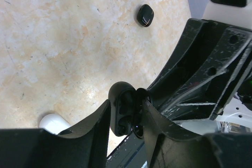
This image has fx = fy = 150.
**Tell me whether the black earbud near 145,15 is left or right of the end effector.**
right

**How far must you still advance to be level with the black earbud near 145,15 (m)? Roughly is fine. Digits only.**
0.30

